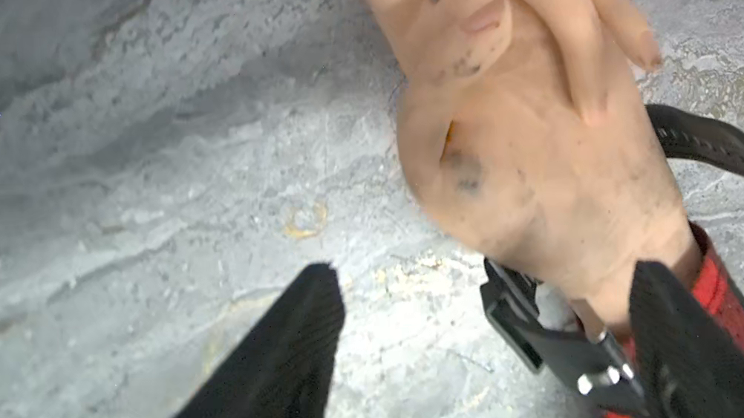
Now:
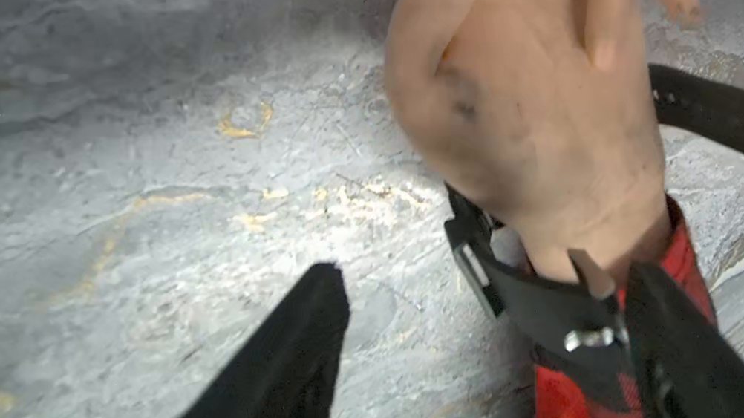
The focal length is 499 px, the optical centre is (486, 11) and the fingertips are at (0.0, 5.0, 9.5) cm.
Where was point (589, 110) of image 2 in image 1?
[591, 161]
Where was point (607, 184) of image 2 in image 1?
[622, 227]
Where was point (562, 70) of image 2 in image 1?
[559, 131]
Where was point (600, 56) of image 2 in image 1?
[586, 114]
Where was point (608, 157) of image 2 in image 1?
[618, 201]
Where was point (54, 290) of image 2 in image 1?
[175, 394]
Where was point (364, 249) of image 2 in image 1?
[428, 320]
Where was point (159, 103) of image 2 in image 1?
[235, 220]
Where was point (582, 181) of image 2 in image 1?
[595, 229]
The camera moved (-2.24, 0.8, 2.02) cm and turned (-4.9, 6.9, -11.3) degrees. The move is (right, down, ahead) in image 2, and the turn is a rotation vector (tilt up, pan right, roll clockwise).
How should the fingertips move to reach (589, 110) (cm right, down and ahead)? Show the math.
Same point in image 1: (591, 161)
Lens distortion: small
Without the rotation = (591, 161) rotated by (4.9, -6.9, 11.3) degrees = (502, 125)
Parallax in x = 502 - 589 = -87 px
Pixels from centre = 502 - 486 = 16 px
Depth = (focal length × move right - pixels from centre × move ahead) / parallax = (499 × (-2.24) - 16 × 2.02) / (-87) = (-1117.76 - 32.32) / (-87) = -1150.08 / (-87) = 13.2 cm
Right of the camera = (x - centre x) × depth / focal length = (589 - 486) × 13.2 / 499 = 2.7 cm
Down from the camera = (y - centre y) × depth / focal length = (110 - 11) × 13.2 / 499 = 2.6 cm
Offset = (right, down, depth) - fingertips = (2.7, 2.6, 13.2) - (0.0, 5.0, 9.5) = (2.7, -2.4, 3.7) cm
Between the fingers? no
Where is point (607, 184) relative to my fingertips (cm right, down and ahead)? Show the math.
Same point in image 1: (622, 227)
Lens distortion: small
Without the rotation = (622, 227) rotated by (4.9, -6.9, 11.3) degrees = (518, 190)
Parallax in x = 518 - 607 = -89 px
Pixels from centre = 518 - 486 = 32 px
Depth = (focal length × move right - pixels from centre × move ahead) / parallax = (499 × (-2.24) - 32 × 2.02) / (-89) = (-1117.76 - 64.64) / (-89) = -1182.4 / (-89) = 13.3 cm
Right of the camera ≈ 3.2 cm
Down from the camera ≈ 4.3 cm
Offset = (right, down, depth) - fingertips = (3.2, 4.3, 13.3) - (0.0, 5.0, 9.5) = (3.2, -0.7, 3.8) cm
Between the fingers? no
